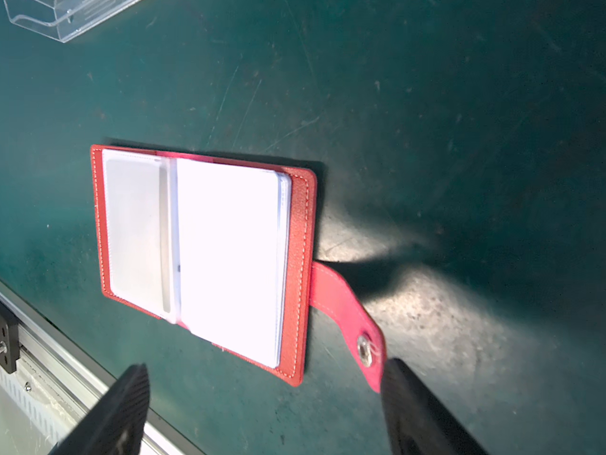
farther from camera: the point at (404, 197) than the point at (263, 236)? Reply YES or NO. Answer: NO.
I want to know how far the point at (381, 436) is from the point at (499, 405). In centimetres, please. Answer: Around 5.2 centimeters, point to point.
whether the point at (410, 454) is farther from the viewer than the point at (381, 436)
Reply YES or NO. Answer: NO.
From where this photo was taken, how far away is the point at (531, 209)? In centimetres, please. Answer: It's roughly 12.2 centimeters from the lens.
